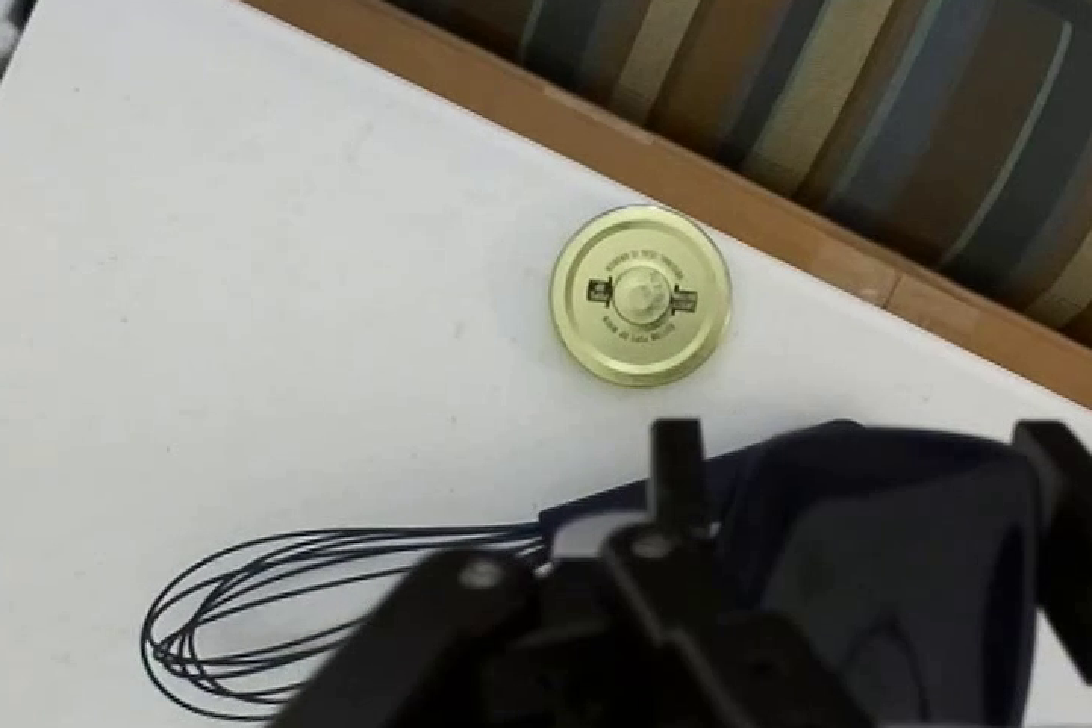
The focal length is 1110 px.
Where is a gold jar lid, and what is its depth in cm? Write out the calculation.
Location: (639, 288)
Edge pixels: (640, 206), (640, 386)
Size in the image = 386 - 206 = 180 px
Physical size ≈ 6.7 cm
Depth = focal length * physical size / size in the image = 1110 * 6.7 / 180 = 41.3 cm
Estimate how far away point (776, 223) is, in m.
0.452
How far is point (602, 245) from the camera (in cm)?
40.8
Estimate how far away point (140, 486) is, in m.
0.415
